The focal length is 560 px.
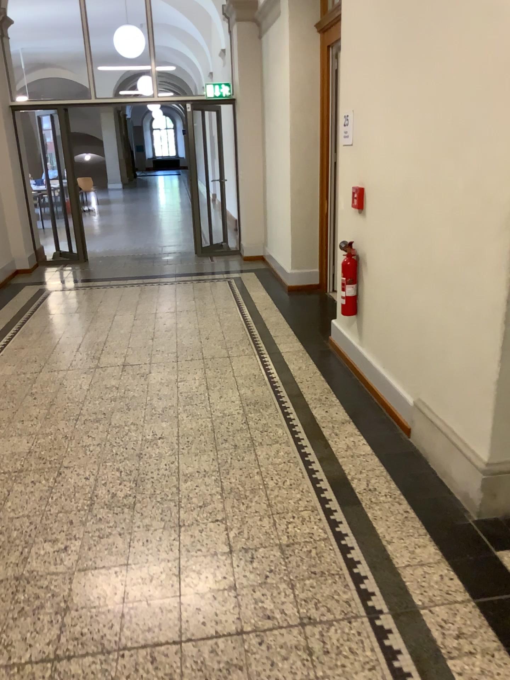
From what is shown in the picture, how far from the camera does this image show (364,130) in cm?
353

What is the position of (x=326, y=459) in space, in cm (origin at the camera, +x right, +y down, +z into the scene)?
(37, 65, 287)

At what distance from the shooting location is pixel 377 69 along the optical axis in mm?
3174

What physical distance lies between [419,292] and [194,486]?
147 centimetres

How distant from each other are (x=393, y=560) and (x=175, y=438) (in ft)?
4.66

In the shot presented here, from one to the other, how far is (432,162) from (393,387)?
1325 mm

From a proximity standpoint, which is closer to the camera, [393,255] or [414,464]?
[414,464]

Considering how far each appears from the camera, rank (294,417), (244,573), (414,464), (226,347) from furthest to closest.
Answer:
(226,347) > (294,417) > (414,464) > (244,573)

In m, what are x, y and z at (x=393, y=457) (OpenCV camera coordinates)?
(0.71, 0.63, 2.86)

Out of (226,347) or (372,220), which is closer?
(372,220)

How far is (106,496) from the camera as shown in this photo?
8.61 feet

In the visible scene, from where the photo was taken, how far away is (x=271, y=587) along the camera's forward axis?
2047 millimetres

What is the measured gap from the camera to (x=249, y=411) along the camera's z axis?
3.45m

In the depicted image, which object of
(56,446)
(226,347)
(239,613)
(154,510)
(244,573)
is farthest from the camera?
(226,347)

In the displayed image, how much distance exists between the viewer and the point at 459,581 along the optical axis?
2.02m

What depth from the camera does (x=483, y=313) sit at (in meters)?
2.25

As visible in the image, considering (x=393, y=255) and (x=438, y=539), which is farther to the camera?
(x=393, y=255)

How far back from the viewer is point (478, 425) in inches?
91.9

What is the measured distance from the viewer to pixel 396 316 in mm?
3217

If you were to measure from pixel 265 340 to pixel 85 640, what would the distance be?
9.96ft

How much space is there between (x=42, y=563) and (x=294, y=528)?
101 cm

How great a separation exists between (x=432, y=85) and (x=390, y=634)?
2.22 metres

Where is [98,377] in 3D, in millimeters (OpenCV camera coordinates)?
(-1109, 318, 4016)
